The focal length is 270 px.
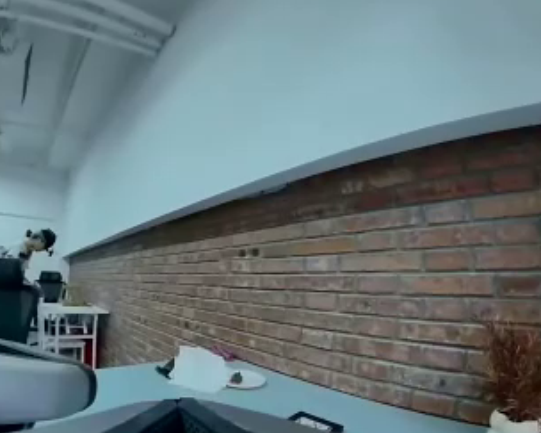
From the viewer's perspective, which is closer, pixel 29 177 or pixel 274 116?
pixel 274 116

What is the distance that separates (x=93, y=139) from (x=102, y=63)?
1.20 metres

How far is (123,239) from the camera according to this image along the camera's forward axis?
207.1 centimetres

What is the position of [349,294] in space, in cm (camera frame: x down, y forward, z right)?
(22.4, 80.7, 24.3)

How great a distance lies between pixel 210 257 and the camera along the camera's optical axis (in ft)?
4.10

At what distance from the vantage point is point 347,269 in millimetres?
830

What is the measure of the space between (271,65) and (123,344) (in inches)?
82.12

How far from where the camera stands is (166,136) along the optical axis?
1.51m

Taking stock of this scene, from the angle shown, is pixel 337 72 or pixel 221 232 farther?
pixel 221 232

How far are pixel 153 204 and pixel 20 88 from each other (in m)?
2.31

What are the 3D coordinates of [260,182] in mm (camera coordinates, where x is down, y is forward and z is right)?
(-121, 987, -33)

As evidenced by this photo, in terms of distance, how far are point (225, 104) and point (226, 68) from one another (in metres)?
0.20

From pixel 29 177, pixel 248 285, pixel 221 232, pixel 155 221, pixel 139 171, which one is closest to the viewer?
pixel 248 285

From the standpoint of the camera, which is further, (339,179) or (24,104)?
(24,104)

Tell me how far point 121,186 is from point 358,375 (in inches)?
77.91

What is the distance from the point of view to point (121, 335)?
5.875 ft

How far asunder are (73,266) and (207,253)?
3.54 metres

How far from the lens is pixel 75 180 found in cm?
346.4

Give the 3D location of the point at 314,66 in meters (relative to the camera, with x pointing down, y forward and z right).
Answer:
(-0.485, 0.885, 0.160)

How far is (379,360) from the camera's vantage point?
696 mm

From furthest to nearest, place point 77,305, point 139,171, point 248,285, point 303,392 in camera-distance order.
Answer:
point 77,305, point 139,171, point 248,285, point 303,392

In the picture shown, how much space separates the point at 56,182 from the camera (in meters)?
3.84

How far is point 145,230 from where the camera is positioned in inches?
70.95
